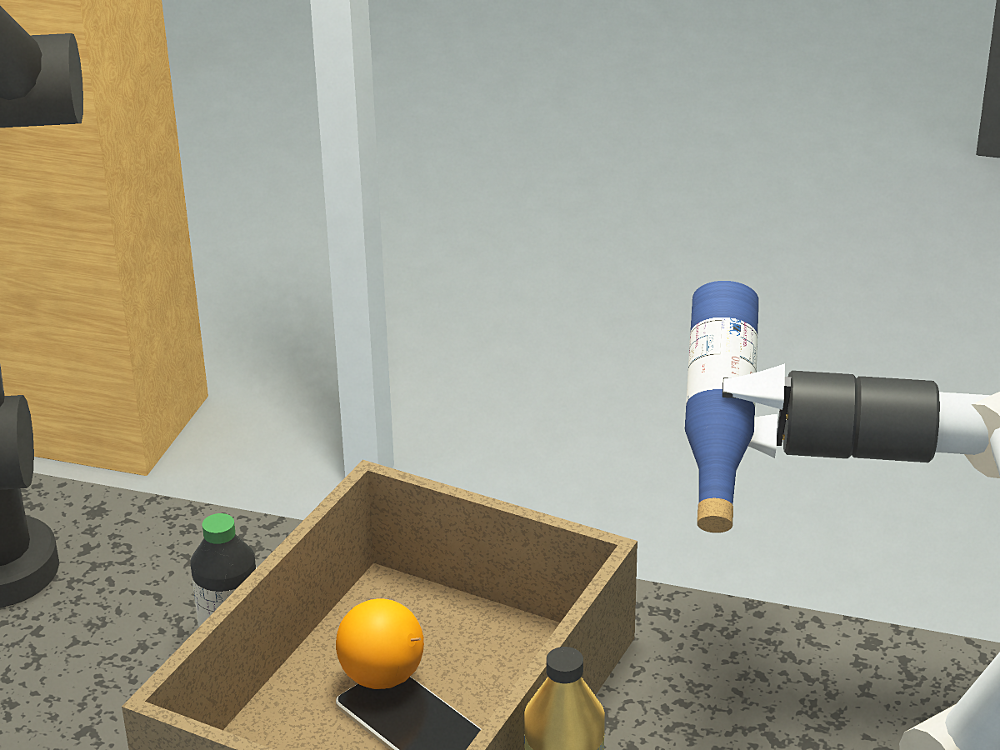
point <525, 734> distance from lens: 5.2 feet.
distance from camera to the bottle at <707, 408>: 5.4 feet.
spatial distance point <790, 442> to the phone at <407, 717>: 1.4 feet.
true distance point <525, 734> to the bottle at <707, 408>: 1.0 feet.
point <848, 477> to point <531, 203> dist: 3.9 feet.
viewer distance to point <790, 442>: 5.4 feet.
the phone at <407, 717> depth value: 5.8 feet.
